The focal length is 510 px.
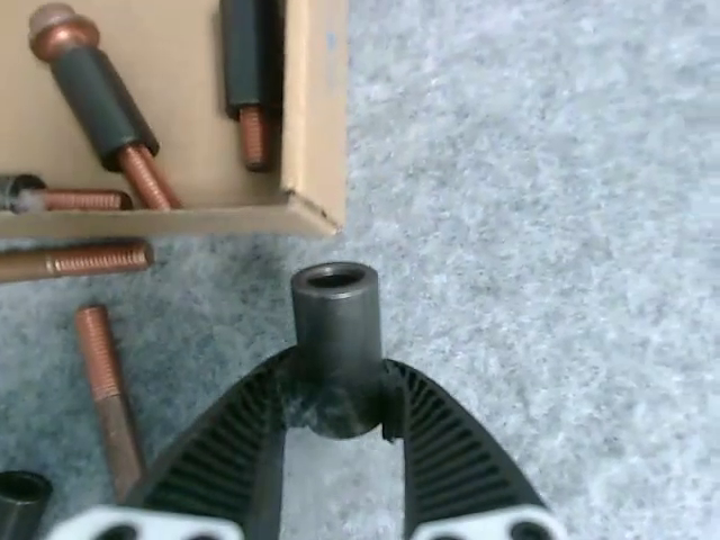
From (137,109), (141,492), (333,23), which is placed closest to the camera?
(141,492)

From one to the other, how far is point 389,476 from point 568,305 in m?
0.073

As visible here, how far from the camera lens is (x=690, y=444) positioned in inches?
5.63

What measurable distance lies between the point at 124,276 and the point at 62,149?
48mm

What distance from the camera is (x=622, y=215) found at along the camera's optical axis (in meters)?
0.149

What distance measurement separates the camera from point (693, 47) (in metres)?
0.150

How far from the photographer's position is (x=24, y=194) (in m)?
0.156

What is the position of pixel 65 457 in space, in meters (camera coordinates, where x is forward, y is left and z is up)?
(0.164, 0.099, -0.060)

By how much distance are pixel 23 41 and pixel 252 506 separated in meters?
0.179

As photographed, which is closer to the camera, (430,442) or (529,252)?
(430,442)

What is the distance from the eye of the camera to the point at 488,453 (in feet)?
0.299

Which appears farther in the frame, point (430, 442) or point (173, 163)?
point (173, 163)

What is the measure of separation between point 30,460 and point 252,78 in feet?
0.465

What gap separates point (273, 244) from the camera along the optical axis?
0.161 meters

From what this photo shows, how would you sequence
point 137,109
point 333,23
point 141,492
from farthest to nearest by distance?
point 137,109, point 333,23, point 141,492

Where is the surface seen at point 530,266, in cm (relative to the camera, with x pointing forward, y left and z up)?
(15.1, -4.7, 0.1)

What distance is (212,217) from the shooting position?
122 mm

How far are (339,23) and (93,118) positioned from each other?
78 millimetres

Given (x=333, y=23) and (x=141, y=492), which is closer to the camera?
(x=141, y=492)

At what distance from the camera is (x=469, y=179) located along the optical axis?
6.10 inches

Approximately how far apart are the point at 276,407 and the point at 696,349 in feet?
0.390

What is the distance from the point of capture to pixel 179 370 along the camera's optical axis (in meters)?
0.162

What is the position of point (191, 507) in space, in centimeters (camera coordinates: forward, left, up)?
(7.9, 2.8, -3.7)
